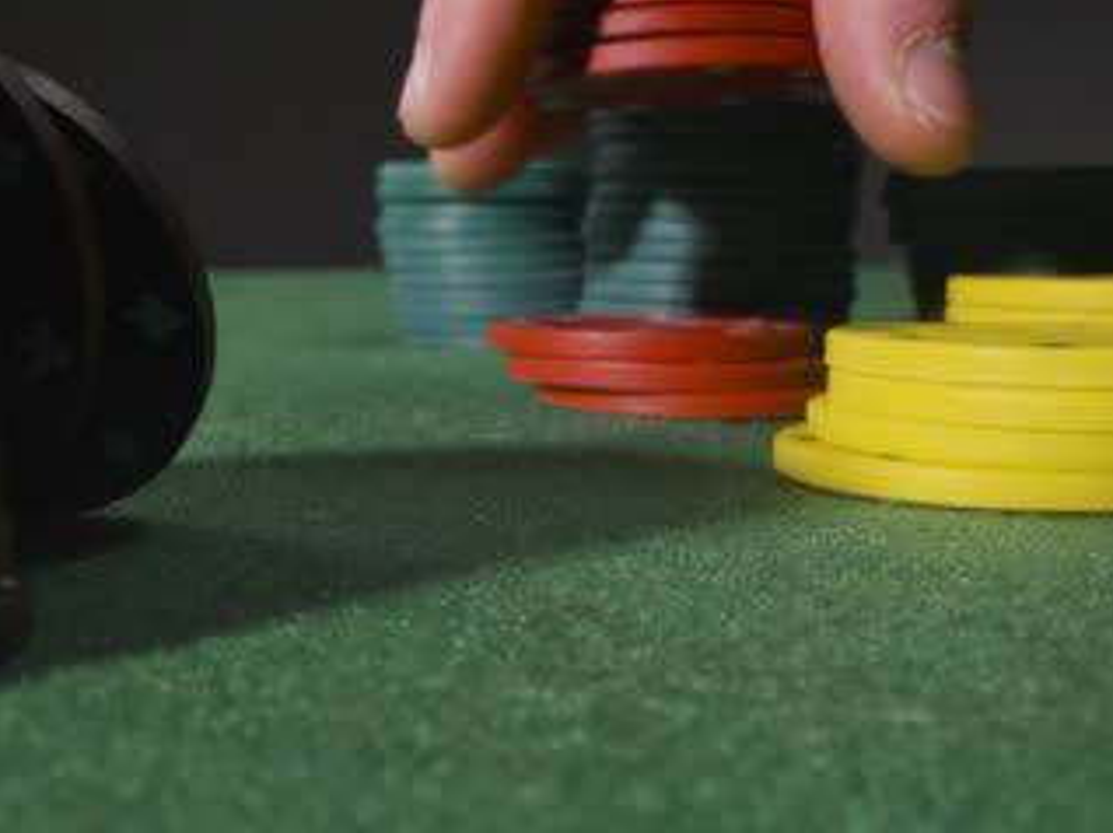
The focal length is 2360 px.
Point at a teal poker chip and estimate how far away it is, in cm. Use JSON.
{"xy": [719, 271], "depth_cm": 31.5}
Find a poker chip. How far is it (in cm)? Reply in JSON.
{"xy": [134, 313], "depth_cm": 19.9}
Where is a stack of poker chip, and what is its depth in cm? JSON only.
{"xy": [666, 365], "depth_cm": 27.2}
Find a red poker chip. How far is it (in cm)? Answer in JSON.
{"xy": [656, 337], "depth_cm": 27.2}
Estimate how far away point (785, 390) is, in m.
0.273
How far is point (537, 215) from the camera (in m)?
0.377
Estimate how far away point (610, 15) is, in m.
0.273
